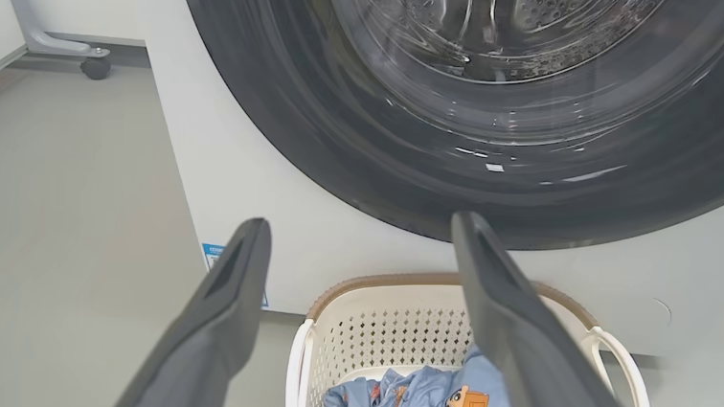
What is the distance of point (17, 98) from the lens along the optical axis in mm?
972

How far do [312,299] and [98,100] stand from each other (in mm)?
740

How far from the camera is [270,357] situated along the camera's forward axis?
0.578m

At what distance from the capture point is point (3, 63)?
3.252ft

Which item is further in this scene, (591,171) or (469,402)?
(469,402)

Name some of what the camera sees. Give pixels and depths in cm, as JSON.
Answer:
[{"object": "washing machine door", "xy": [275, 46], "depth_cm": 35.2}]

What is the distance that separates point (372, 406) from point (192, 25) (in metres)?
0.394

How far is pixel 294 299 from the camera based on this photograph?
0.577m

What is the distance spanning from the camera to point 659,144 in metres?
0.367

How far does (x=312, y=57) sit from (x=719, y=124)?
310 mm

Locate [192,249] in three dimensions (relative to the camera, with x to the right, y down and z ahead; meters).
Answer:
(-0.250, 0.068, 0.692)

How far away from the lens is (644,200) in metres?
0.385

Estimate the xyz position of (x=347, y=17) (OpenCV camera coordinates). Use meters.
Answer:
(-0.012, -0.147, 0.364)

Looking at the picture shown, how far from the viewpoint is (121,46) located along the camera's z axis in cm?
106.6

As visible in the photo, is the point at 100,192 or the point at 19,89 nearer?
the point at 100,192

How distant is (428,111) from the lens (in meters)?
0.403

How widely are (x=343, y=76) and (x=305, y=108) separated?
4.0 centimetres
